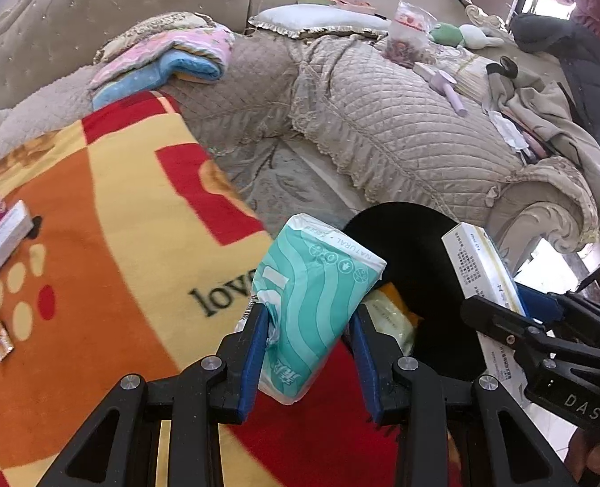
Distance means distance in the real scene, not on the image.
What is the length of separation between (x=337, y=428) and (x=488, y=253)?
0.146 meters

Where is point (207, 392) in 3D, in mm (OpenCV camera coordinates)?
(-27, 42, 67)

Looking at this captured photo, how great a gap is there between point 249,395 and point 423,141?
27.88 inches

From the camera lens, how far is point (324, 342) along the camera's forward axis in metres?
0.106

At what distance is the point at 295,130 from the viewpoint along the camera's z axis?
1.018 meters

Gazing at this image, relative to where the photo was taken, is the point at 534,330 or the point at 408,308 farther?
the point at 408,308

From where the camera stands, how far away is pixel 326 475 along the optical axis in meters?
0.117

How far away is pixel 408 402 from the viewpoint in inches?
2.53

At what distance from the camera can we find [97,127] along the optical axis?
29.6cm

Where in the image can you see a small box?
[0,241]

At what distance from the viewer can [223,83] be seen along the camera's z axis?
2.621 ft

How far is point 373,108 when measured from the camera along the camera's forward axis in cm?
72.4

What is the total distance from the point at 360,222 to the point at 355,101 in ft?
2.224

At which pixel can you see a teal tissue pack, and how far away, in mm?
(312, 307), 109 mm

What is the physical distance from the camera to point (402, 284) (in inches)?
13.94

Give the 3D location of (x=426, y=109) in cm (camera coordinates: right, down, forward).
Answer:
(34.0, -36.6, 62.4)

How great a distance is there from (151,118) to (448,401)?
0.414 m

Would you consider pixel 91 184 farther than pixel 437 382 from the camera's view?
Yes

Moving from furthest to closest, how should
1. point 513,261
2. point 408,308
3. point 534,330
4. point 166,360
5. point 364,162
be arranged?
point 364,162 → point 513,261 → point 408,308 → point 166,360 → point 534,330

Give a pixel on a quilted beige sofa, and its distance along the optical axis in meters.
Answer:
(401, 125), 0.660 meters
